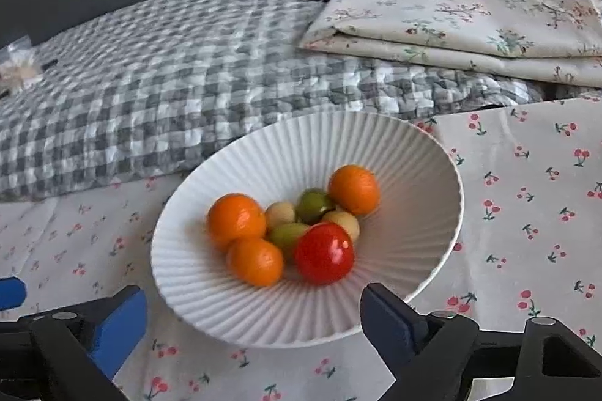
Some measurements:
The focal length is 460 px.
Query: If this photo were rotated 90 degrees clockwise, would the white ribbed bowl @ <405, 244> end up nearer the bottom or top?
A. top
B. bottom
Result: B
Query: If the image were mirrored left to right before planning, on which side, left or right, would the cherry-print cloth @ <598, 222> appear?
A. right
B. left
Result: B
